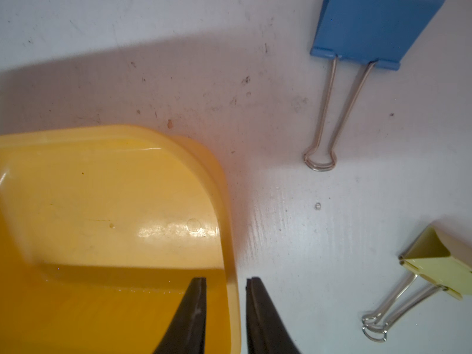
Which of the gripper's sides, left or right, faces the yellow binder clip at (460, 272) from the wrist camera's view?
Answer: Right
To move the blue binder clip at (368, 32) farther from the middle of the picture, which way would it have to go, right or left?
Answer: Right
Which vertical rule-of-thirds line is the blue binder clip at (368, 32) farther from: right or left?
Answer: Left
If you had to nudge the yellow binder clip at (460, 272) into the gripper's reach, which direction, left or right, in the camera frame would you nudge it?
Answer: Left
